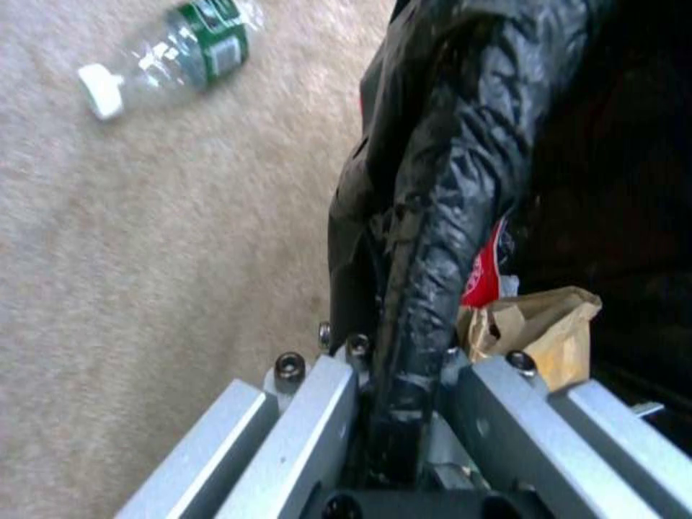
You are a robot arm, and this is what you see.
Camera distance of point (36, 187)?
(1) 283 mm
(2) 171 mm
(1) 283 mm
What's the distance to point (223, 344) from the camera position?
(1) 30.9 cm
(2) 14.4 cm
(1) 30.9 cm
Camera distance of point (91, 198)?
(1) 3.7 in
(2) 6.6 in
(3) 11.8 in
(3) 11.8 in
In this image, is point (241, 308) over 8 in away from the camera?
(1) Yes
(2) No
(1) Yes
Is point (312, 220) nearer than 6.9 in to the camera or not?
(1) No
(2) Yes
(1) No
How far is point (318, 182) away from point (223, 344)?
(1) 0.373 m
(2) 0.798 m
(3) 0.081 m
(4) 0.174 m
(4) 0.174 m
